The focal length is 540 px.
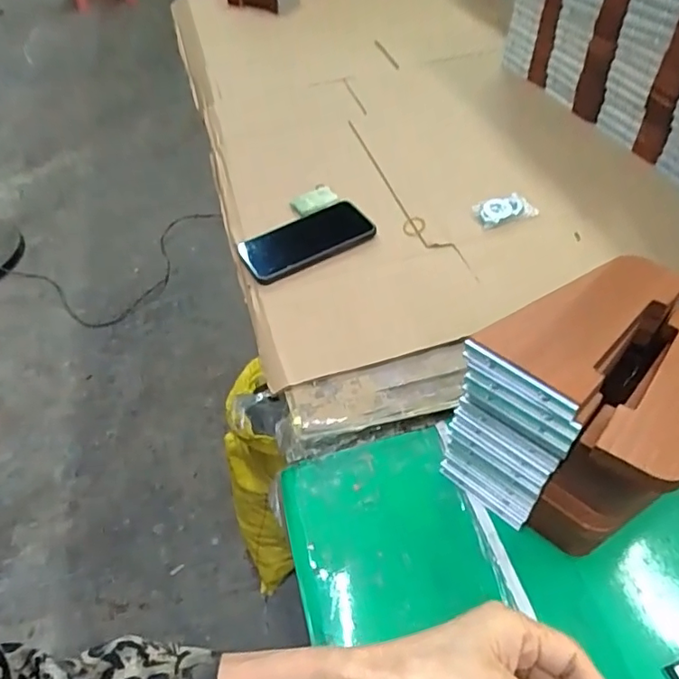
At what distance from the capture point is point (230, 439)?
102.3cm

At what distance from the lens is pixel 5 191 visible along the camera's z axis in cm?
220.3

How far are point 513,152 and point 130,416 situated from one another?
1.08 m

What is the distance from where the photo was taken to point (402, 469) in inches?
18.80

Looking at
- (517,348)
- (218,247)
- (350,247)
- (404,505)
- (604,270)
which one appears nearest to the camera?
(517,348)

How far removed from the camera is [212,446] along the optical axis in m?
1.29

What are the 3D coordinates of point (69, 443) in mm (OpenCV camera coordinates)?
(-667, 258, 1336)

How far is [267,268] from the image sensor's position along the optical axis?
0.64 meters

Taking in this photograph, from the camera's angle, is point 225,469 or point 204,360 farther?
point 204,360

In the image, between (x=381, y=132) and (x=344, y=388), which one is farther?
(x=381, y=132)

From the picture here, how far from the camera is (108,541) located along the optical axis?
1157 millimetres

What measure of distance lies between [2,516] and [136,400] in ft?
1.25

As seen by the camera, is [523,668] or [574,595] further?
[574,595]

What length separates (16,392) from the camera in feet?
4.74

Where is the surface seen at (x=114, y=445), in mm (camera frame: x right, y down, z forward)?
(-557, 262, 1335)

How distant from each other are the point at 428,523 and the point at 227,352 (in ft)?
3.72

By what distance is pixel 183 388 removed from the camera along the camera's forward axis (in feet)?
4.66

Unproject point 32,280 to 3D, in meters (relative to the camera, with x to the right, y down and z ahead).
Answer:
(-1.008, -0.194, 1.771)

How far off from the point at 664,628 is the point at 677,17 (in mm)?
679

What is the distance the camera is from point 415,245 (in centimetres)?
67.1

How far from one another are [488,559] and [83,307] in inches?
61.90

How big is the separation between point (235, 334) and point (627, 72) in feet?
3.70

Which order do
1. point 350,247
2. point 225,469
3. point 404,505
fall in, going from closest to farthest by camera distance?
point 404,505 → point 350,247 → point 225,469
